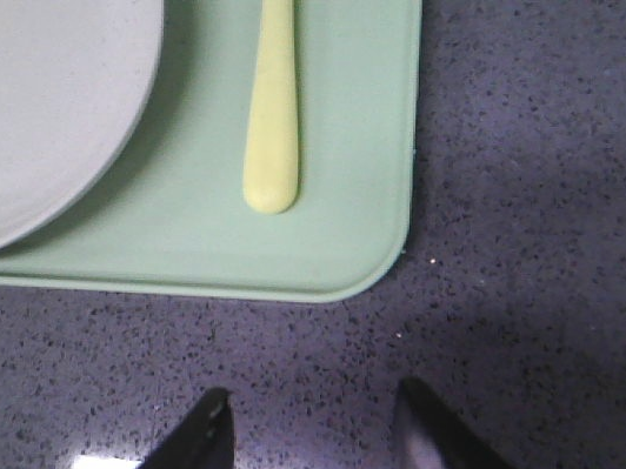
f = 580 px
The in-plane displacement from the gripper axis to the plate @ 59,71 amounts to 114 mm to the left and 62 mm up.
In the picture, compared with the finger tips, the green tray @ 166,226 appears higher.
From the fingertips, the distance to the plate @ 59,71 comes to 214 mm.
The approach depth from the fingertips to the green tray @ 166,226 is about 133 mm.
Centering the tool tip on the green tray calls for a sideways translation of 64 mm to the left.
